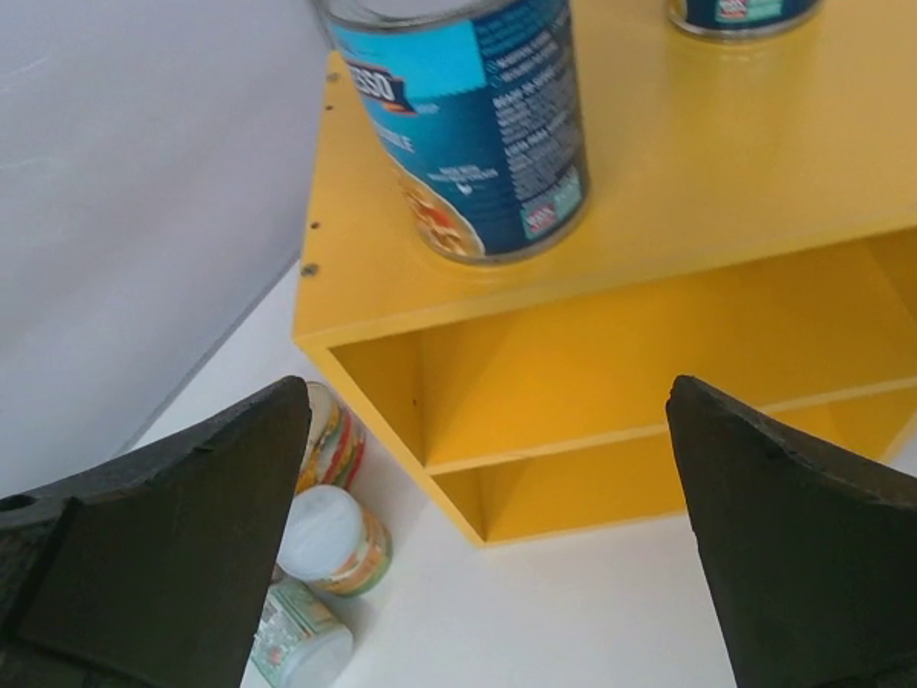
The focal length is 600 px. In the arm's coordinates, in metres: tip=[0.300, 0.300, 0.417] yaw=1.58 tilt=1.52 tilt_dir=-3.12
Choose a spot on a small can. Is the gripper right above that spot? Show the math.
Small can: at (453, 43)
Where the gripper would land: (599, 633)
Offset right in the image ≈ -0.002 m
Offset up in the image ≈ 0.099 m
Image right, in the arm's axes = (cos(yaw), sin(yaw)) = (cos(1.58), sin(1.58)) = (-0.009, 1.000)
Image up, in the arm's axes = (-sin(yaw), cos(yaw)) = (-1.000, -0.009)
Move = offset right × image right + offset up × image up = -0.002 × (-0.009, 1.000) + 0.099 × (-1.000, -0.009) = (-0.099, -0.003) m
Target = tip + move = (0.300, 0.300) + (-0.099, -0.003) = (0.201, 0.297) m
Length of the move = √((-0.099)² + (-0.003)²) = 0.099 m
Lined up (within 0.02 m)? 0.099 ≥ 0.02, so no
